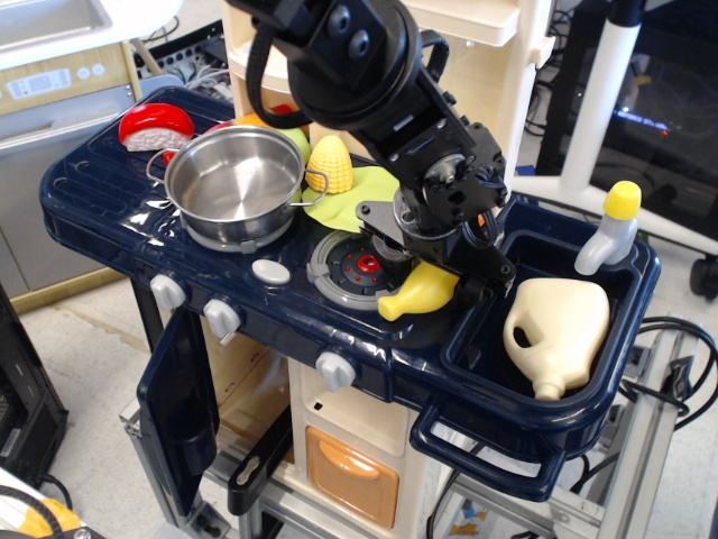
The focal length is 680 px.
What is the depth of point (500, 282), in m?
0.389
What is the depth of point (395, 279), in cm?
46.0
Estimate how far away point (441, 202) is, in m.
0.312
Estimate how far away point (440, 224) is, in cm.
35.1
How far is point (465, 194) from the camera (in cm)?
33.3
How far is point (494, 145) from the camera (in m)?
0.333
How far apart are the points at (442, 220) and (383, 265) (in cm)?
10.3
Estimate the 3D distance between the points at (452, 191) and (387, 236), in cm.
10.7
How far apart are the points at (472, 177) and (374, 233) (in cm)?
13.2
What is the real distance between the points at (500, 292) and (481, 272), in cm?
2.2
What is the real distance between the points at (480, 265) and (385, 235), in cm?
6.3
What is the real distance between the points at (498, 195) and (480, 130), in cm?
3.3
